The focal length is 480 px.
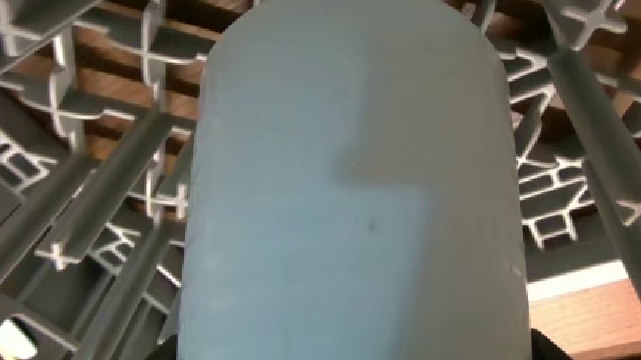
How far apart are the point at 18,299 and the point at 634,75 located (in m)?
0.293

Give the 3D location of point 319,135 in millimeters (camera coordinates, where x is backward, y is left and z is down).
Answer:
(-75, 0, -7)

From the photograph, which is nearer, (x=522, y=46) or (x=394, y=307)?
(x=394, y=307)

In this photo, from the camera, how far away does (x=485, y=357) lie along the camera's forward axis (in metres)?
0.070

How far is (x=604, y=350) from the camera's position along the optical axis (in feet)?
0.989

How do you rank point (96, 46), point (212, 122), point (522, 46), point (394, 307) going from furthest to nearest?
1. point (96, 46)
2. point (522, 46)
3. point (212, 122)
4. point (394, 307)

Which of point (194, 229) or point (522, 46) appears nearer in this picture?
point (194, 229)

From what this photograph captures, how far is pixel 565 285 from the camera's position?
221 millimetres

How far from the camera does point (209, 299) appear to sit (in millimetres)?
76

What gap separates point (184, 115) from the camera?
216 millimetres

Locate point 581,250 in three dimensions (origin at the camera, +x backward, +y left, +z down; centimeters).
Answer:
(-21.7, -12.5, 3.4)

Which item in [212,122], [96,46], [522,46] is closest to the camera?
[212,122]

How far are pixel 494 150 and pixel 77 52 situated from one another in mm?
194

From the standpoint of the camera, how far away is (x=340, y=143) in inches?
2.91

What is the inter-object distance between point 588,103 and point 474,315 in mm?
101

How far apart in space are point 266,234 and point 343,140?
0.018 m

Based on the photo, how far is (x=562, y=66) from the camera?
0.526 ft

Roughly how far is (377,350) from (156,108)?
0.558 feet

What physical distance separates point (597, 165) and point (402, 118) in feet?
0.261

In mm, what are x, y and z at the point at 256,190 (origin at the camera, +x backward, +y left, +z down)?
(-76, 10, 2)

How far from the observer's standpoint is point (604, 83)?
16.8 cm

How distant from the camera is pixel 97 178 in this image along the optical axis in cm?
17.9

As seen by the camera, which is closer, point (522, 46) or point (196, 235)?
point (196, 235)
